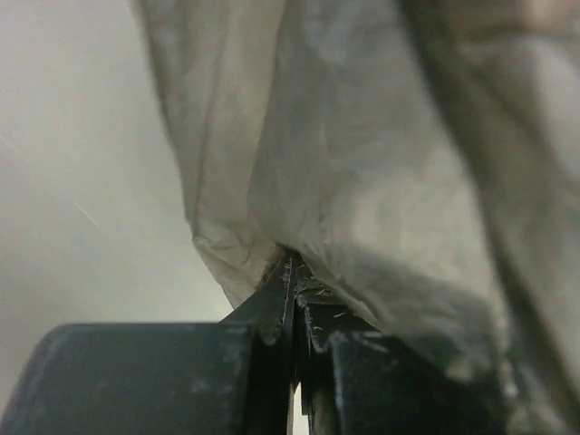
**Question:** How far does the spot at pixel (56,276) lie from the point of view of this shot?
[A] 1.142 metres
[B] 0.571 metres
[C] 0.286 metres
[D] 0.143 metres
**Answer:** C

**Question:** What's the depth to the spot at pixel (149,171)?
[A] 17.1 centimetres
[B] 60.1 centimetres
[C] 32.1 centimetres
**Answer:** C

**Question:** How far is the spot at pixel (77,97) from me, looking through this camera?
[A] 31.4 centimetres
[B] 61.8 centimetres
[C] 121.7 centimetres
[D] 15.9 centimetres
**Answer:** A

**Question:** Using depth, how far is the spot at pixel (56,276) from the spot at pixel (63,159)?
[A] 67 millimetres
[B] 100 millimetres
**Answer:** B

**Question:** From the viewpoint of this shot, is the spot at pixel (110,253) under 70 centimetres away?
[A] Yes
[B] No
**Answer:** A

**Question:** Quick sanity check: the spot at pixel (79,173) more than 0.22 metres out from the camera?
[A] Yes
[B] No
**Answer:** A

